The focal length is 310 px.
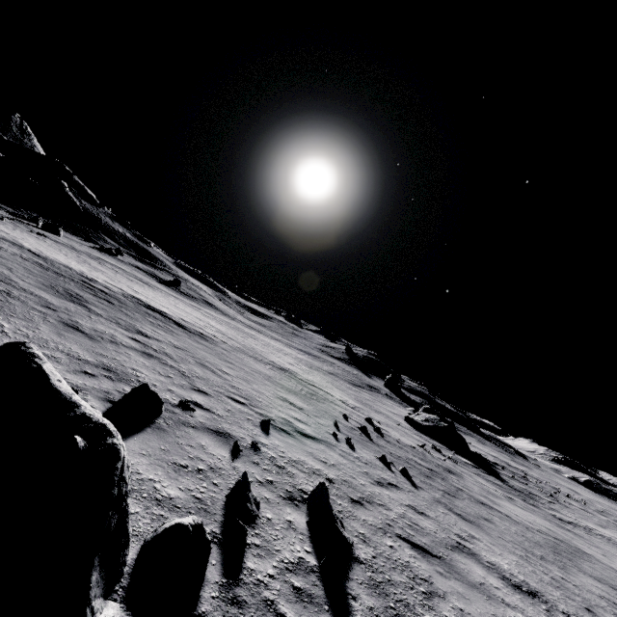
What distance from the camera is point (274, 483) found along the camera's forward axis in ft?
17.5

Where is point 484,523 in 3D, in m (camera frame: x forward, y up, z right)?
(9.31, -6.48, 5.31)

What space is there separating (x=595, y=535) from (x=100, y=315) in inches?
1121

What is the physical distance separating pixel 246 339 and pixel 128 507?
25.2 meters

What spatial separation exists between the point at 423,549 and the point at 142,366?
721 centimetres

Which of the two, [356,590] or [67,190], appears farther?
[67,190]

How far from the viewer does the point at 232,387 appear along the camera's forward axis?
1007 centimetres

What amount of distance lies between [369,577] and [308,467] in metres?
2.78

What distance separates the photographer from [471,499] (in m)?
11.5

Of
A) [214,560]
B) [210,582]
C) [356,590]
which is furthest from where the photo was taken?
[356,590]

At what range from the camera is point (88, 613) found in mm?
2004

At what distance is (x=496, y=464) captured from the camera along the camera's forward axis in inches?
1208

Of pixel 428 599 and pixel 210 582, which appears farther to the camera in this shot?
pixel 428 599

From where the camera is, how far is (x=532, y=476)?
117ft

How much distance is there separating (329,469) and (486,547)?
4290 millimetres

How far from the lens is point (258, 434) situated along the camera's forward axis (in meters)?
7.19

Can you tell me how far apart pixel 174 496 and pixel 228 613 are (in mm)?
1476

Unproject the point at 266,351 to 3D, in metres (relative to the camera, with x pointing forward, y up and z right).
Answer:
(26.83, -3.73, -3.65)

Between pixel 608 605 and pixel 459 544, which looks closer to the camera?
pixel 459 544

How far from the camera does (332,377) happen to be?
124 feet

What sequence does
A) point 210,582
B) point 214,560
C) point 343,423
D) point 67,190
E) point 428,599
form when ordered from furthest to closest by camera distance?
1. point 67,190
2. point 343,423
3. point 428,599
4. point 214,560
5. point 210,582

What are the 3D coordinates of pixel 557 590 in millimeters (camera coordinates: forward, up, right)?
(6988, -6388, 5645)

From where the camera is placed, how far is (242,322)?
182ft
